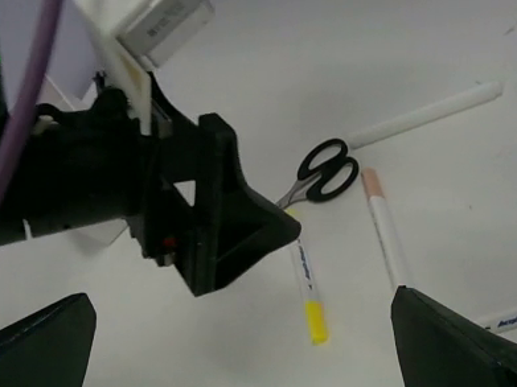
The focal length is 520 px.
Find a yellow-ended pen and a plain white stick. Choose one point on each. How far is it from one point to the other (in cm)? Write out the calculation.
Yellow-ended pen: at (315, 316), depth ≈ 38.3 cm
Plain white stick: at (483, 94), depth ≈ 38.3 cm
Offset in the image plane ≈ 20.5 cm
Depth offset = 38.3 − 38.3 = 0.0 cm
Straight-line distance = √(offset in the image plane² + depth offset²) = √(20.5² + 0.0²) = 20.5 cm
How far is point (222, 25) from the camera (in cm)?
66.8
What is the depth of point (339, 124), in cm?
46.2
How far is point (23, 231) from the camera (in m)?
0.25
